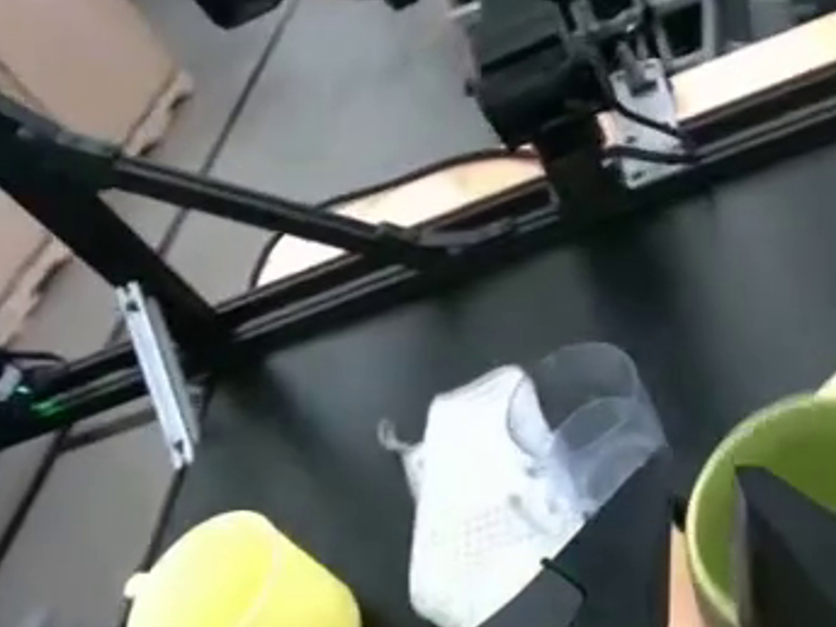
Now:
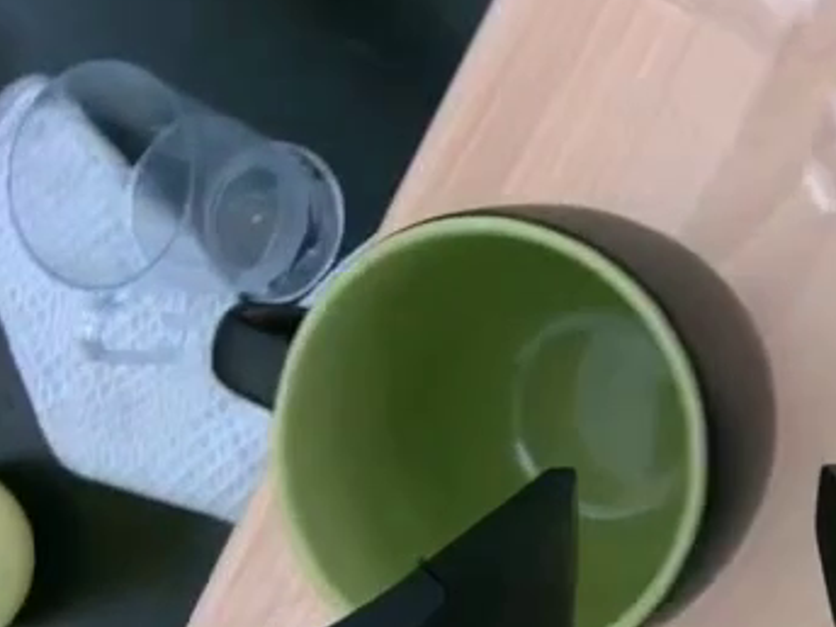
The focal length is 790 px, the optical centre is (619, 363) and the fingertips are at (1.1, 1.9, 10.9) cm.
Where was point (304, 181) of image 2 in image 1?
[665, 458]
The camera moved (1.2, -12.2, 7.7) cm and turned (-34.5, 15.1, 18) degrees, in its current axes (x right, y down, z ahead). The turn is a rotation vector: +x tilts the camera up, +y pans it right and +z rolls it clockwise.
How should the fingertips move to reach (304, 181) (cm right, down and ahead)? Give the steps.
Match in image 1: (665, 458)
Lens distortion: small
Corrected for the turn = (665, 458) rotated by (34.5, -15.1, -18) degrees = (391, -33)
Disparity in y = -33 - 181 = -214 px
Pixels from centre = -33 - 363 = -396 px
Depth = (focal length × move down - pixels from centre × move ahead) / disparity = (790 × (-12.2) - (-396) × 7.7) / (-214) = (-9638 - (-3049.2)) / (-214) = -6588.8 / (-214) = 30.8 cm
Right of the camera = (x - centre x) × depth / focal length = (304 - 619) × 30.8 / 790 = -12.3 cm
Down from the camera = (y - centre y) × depth / focal length = (181 - 363) × 30.8 / 790 = -7.1 cm
From the fingertips = (right, down, depth) - fingertips = (-12.3, -7.1, 30.8) - (1.1, 1.9, 10.9) = (-13.4, -9.0, 19.9) cm
If I closed now, would that point be between the fingertips? no
